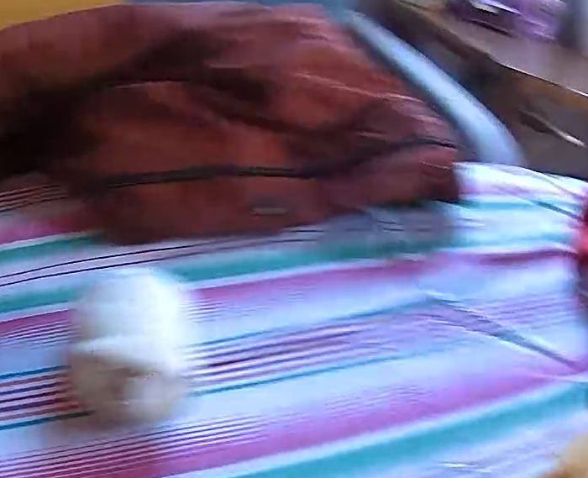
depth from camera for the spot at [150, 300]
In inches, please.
8.6 in
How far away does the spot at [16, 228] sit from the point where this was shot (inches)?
12.1 in
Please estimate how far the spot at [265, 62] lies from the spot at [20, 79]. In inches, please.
6.4 in
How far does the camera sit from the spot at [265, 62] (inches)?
13.3 in
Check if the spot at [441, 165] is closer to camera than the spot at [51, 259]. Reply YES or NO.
NO
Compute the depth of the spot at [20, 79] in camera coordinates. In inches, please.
12.2 in
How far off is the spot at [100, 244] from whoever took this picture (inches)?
12.0 in
